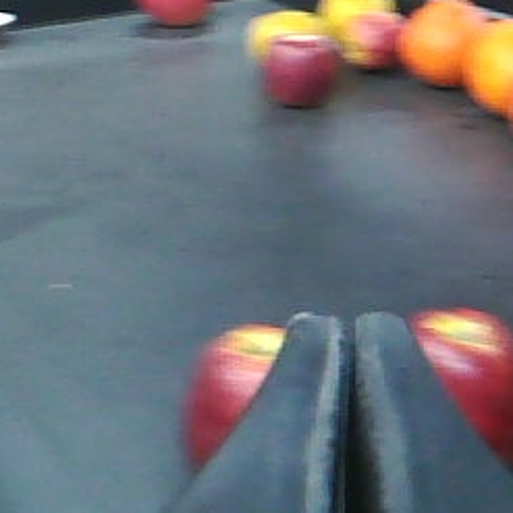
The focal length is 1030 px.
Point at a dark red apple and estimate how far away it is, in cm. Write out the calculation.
Pixel: (233, 366)
Edges: (185, 445), (258, 324)
Size in the image = √((258 - 185)² + (445 - 324)²) = 141 px
Real size ≈ 6.7 cm
Depth = focal length · real size / size in the image = 1030 · 6.7 / 141 = 48.9 cm
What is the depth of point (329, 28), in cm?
119.9
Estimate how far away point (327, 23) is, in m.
1.198
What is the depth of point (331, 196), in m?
0.846
